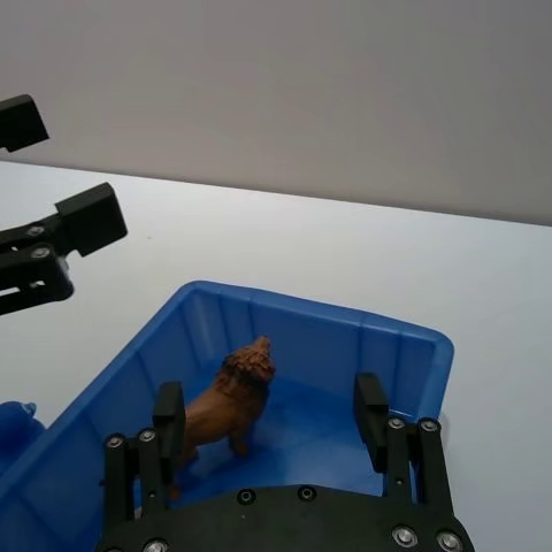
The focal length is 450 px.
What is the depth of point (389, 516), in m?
0.103
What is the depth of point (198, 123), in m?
0.569
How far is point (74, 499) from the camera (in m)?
0.243
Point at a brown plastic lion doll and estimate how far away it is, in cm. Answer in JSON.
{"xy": [230, 404], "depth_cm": 25.4}
